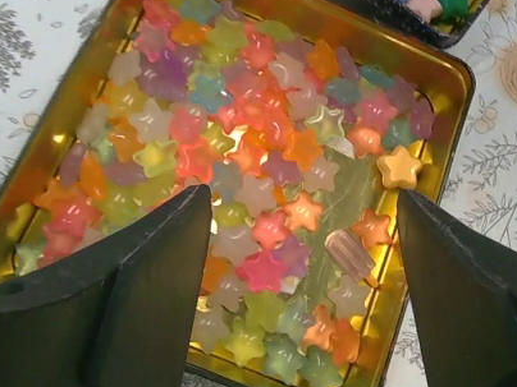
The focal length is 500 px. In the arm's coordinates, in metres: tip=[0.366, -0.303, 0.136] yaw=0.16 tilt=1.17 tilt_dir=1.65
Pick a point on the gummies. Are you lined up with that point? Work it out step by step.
Gummies: pixel (254, 121)
Going straight down, the gripper lands at: (265, 232)
Offset right in the picture ≈ -0.008 m
Offset up in the picture ≈ 0.055 m
Picture right, in the arm's axes = (cos(yaw), sin(yaw)) = (cos(0.16), sin(0.16)) = (0.987, 0.159)
Picture up, in the arm's axes = (-sin(yaw), cos(yaw)) = (-0.159, 0.987)
Move = offset right × picture right + offset up × picture up = -0.008 × (0.987, 0.159) + 0.055 × (-0.159, 0.987) = (-0.017, 0.053) m
Goal = tip + move = (0.366, -0.303) + (-0.017, 0.053) = (0.349, -0.250) m
Length of the move = √((-0.017)² + 0.053²) = 0.056 m
Lined up (within 0.02 m)? 0.056 ≥ 0.02, so no
